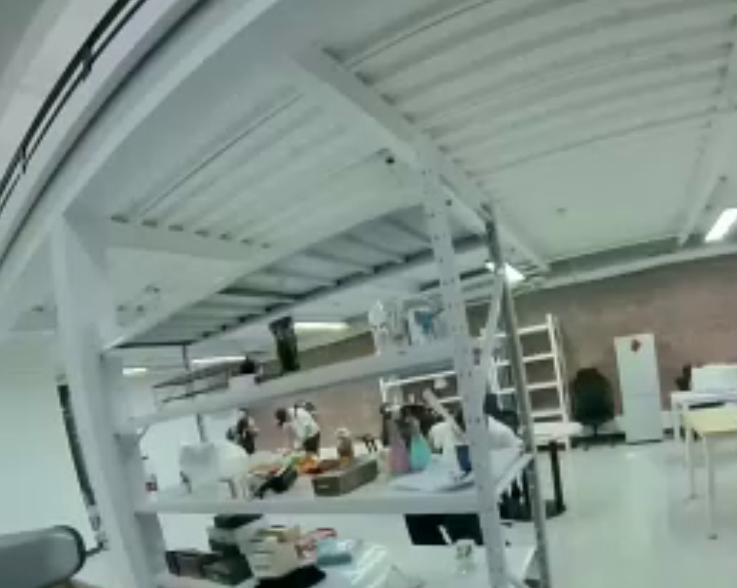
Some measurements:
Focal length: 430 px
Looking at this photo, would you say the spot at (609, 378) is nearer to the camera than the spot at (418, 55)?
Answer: nope
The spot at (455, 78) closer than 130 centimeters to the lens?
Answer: nope
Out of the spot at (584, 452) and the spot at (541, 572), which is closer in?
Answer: spot at (541, 572)
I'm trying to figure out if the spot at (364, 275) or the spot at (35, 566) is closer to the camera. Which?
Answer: spot at (35, 566)
